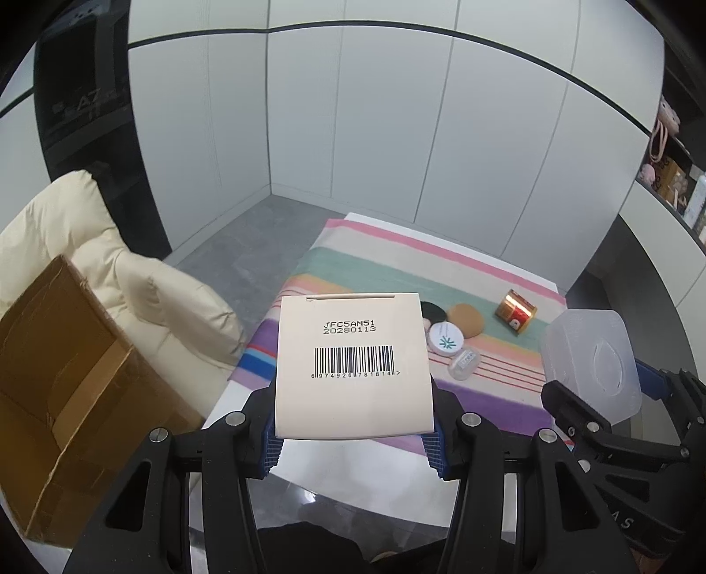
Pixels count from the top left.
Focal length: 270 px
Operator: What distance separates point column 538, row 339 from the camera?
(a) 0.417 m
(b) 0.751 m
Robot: (a) 0.417 m
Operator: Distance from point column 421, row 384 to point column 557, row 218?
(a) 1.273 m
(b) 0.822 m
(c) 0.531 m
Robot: (a) 1.273 m
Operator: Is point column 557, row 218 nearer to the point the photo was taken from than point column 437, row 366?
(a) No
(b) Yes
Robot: (a) No
